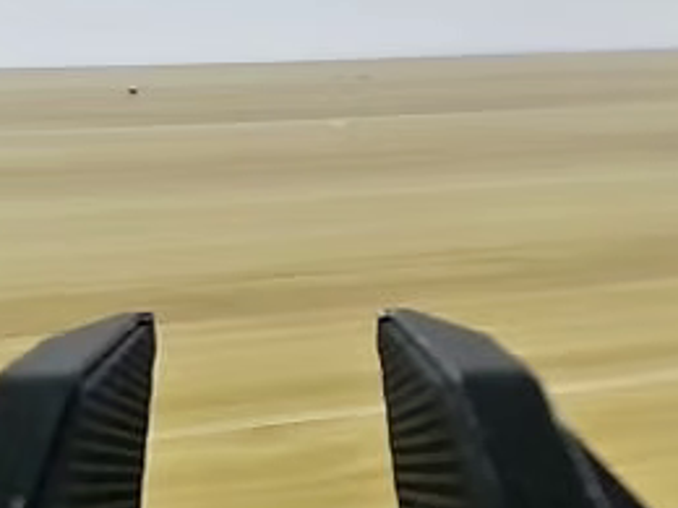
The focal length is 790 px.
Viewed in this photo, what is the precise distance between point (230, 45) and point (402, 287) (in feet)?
0.93

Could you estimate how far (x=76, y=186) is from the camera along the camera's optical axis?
0.36 metres

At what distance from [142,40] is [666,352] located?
1.191 feet

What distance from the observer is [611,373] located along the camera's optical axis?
26.9 cm

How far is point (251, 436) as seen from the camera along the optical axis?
0.707ft

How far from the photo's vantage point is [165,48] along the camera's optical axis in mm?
505

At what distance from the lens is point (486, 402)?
7.2 cm

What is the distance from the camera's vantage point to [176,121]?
456 mm

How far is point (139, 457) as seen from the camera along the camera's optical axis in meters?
0.09

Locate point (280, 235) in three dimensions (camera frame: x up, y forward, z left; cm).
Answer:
(0.8, 33.0, 2.5)

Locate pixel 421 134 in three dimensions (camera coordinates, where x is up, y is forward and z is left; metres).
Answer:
(0.069, 0.456, -0.046)

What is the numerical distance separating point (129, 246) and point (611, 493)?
26.7 cm

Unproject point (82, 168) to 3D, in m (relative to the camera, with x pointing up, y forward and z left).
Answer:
(0.044, 0.388, 0.131)

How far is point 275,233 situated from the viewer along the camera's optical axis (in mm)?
330

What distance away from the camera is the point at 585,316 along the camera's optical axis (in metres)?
0.30

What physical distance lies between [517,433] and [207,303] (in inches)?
8.52

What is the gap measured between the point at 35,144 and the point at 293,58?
204mm

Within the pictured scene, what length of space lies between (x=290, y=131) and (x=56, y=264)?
0.633 feet
